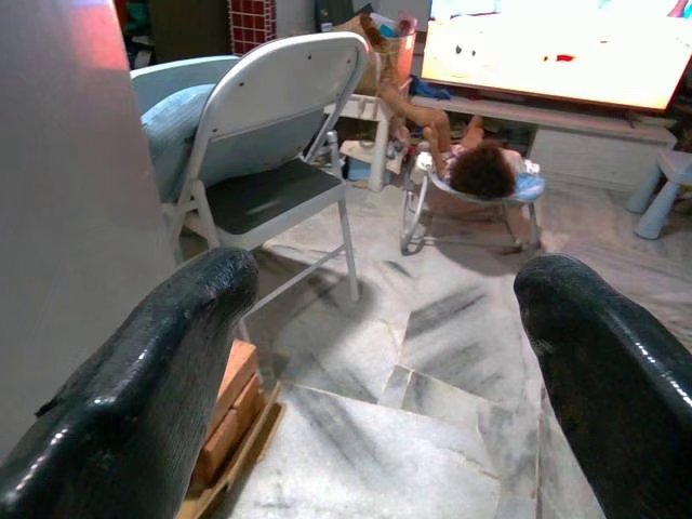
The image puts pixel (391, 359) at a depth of 108.1 centimetres.
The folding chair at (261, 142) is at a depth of 89.3 centimetres.
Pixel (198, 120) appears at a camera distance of 72.1 centimetres.
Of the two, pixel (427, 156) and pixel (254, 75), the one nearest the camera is pixel (254, 75).
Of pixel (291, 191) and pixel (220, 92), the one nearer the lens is pixel (220, 92).
